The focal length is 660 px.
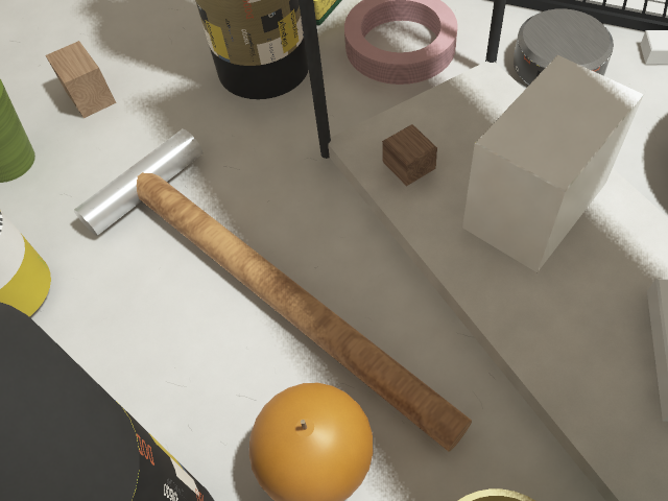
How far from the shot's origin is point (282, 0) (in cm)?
53.9

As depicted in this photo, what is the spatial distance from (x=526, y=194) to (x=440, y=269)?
91 mm

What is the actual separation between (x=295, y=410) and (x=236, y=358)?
107 mm

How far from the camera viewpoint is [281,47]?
57.1 cm

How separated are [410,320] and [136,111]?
0.328 m

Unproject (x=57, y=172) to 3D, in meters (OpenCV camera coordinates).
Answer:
(-0.237, -0.067, 0.581)

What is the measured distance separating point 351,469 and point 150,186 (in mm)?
283

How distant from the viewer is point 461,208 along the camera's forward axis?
1.657ft

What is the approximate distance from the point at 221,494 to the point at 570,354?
245 millimetres

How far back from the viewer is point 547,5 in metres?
0.642

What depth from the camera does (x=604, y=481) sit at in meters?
0.387

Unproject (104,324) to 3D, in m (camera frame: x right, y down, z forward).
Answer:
(-0.168, 0.054, 0.495)

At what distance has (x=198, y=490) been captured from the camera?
0.377 m

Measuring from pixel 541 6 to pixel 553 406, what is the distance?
0.420 metres

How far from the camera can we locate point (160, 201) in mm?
524

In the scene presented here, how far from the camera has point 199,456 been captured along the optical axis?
1.428ft

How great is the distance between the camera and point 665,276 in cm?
45.8

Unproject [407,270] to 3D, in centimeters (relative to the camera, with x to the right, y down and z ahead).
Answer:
(5.6, 1.6, 49.9)
